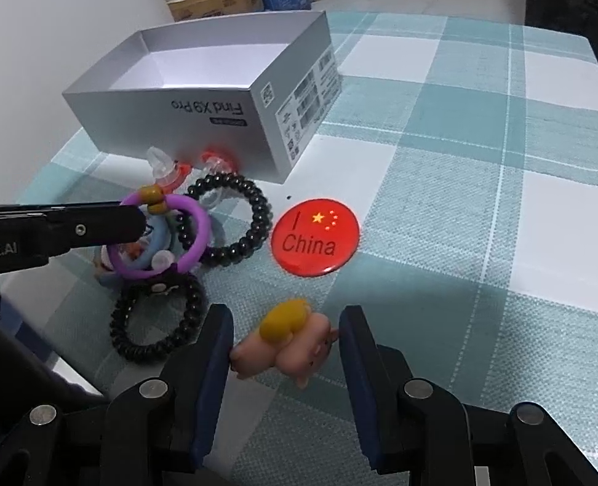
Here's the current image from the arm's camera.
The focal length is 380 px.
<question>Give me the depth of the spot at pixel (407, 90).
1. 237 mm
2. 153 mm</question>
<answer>1</answer>
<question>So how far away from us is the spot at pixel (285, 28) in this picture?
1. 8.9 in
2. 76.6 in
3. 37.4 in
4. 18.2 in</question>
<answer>1</answer>
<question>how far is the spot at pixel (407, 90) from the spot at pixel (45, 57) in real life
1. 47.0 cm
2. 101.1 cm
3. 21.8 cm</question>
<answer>2</answer>
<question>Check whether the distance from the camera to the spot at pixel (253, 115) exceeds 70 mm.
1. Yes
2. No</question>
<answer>1</answer>
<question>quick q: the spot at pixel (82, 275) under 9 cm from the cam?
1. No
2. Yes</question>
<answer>1</answer>
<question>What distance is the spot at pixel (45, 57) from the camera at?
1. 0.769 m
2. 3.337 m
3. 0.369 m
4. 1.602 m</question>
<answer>1</answer>
